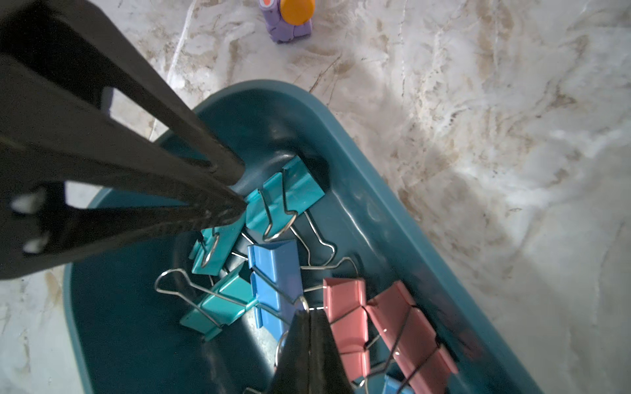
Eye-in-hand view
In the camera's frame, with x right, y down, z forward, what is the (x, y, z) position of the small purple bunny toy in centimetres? -2.1, -11.9, 17.2
